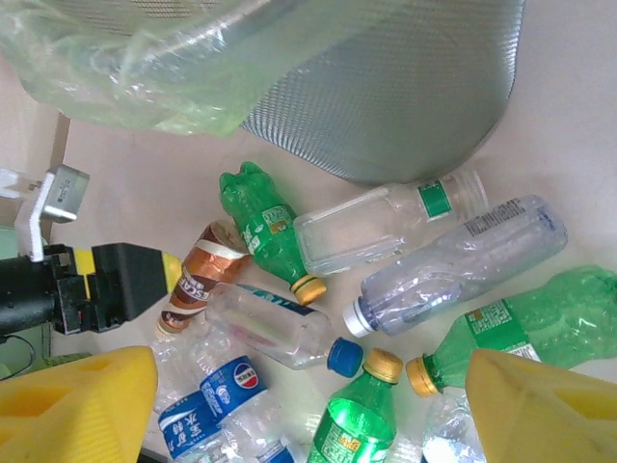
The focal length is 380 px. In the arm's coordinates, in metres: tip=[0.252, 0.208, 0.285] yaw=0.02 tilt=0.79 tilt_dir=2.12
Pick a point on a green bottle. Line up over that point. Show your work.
Green bottle: at (357, 431)
Where the gripper would land: (450, 322)
Error right in the image ≈ -0.068 m
Error up in the image ≈ -0.085 m
Image right, in the arm's axes = (cos(yaw), sin(yaw)) = (cos(0.02), sin(0.02)) = (1.000, 0.020)
Image up, in the arm's axes = (-sin(yaw), cos(yaw)) = (-0.020, 1.000)
Move = error right × image right + error up × image up = -0.068 × (1.000, 0.020) + (-0.085) × (-0.020, 1.000) = (-0.066, -0.086) m
Target = tip + move = (0.252, 0.208) + (-0.066, -0.086) = (0.186, 0.122) m
Distance to move = √((-0.066)² + (-0.086)²) = 0.108 m
Lined up before the move (within 0.02 m)? 0.108 ≥ 0.02, so no
